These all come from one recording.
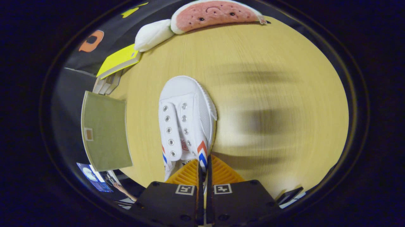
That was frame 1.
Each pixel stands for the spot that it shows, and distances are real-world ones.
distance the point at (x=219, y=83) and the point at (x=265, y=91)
78 mm
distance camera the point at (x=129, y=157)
239 mm
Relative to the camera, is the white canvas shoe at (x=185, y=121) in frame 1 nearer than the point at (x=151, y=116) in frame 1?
yep
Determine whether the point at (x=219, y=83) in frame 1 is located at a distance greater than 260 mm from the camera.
nope
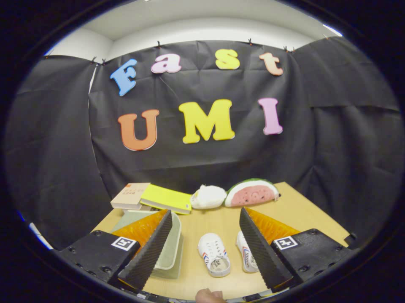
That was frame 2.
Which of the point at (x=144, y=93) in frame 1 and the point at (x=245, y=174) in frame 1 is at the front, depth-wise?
the point at (x=245, y=174) in frame 1
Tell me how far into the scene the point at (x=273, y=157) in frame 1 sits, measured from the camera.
116 mm
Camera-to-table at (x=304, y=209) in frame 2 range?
446 mm
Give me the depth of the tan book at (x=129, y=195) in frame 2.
571 mm
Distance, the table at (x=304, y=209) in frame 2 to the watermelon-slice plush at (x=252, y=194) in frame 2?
294 mm
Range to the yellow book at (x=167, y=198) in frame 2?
617 mm
